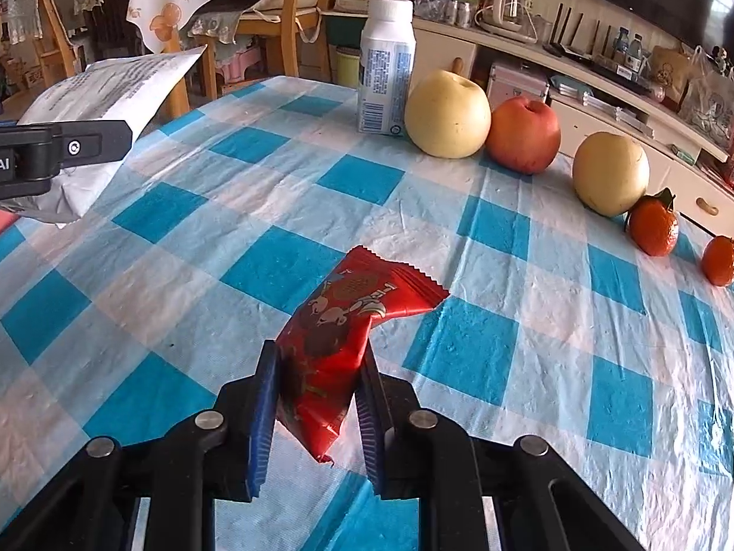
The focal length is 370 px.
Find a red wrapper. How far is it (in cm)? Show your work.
Location: (367, 289)
Opposite edges: (284, 425), (400, 263)
Apparent size = sqrt((400 - 284)^2 + (425 - 263)^2) = 199 px
Physical size ≈ 6.5 cm
Depth = focal length * physical size / apparent size = 370 * 6.5 / 199 = 12.1 cm
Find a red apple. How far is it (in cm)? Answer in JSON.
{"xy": [525, 131], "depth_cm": 26.8}
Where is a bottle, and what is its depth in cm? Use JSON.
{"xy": [386, 60], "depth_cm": 28.4}
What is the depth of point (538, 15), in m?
1.010
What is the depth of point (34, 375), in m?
0.149
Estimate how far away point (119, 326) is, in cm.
17.7
